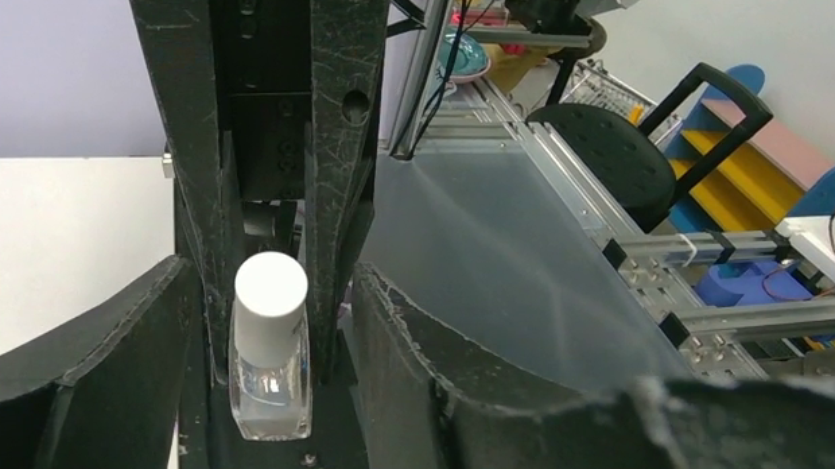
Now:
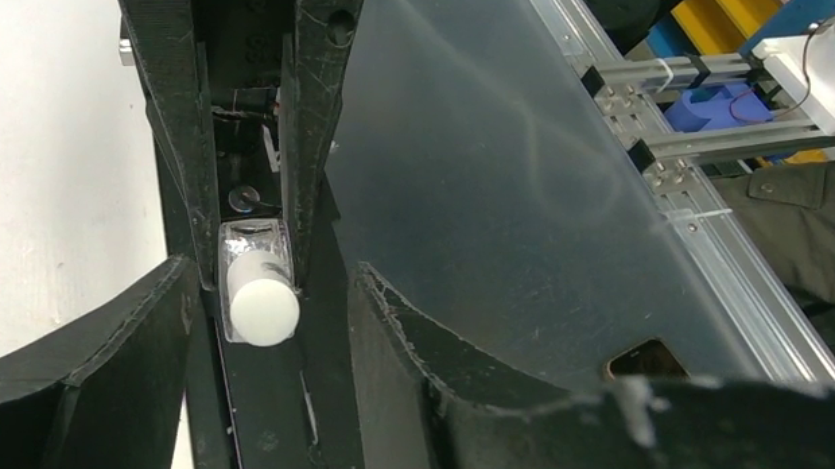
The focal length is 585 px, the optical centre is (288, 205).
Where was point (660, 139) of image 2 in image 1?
[692, 313]
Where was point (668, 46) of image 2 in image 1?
[693, 226]
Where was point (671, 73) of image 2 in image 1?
[694, 248]
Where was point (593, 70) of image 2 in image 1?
[613, 243]
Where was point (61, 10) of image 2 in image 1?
[103, 174]
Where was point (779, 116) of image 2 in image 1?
[819, 296]
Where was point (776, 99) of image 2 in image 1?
[811, 277]
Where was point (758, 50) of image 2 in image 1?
[782, 228]
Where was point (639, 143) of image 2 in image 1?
[669, 316]
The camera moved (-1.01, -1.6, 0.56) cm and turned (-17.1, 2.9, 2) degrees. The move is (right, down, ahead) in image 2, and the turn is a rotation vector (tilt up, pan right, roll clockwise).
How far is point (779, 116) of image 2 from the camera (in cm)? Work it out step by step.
Same point in image 1: (819, 296)
Lens distortion: too large to triangulate
Depth by eye ~ 73.9 cm
